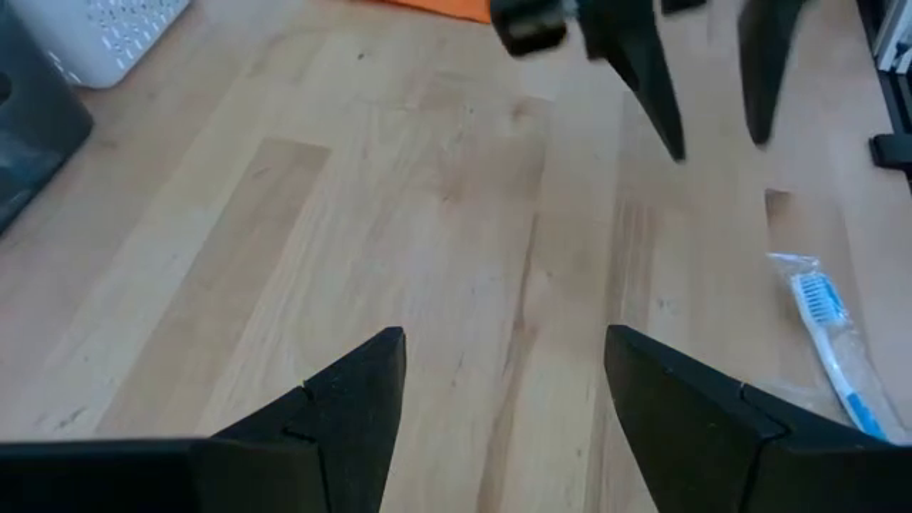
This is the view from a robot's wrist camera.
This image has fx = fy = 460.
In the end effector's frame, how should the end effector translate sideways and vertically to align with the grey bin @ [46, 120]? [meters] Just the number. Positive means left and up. [+0.262, +0.041]
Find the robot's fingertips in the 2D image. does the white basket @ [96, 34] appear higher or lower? Higher
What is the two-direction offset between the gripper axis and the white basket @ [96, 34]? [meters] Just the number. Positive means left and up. [+0.253, +0.093]
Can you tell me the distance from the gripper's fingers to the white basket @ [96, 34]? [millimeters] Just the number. 360
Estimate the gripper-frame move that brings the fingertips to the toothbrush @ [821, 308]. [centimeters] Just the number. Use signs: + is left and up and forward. [-18.3, -5.2, +12.6]
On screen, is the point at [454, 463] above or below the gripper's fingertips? Below
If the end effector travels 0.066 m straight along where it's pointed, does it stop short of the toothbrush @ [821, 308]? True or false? True
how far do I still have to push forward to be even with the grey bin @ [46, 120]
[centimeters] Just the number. 19.3
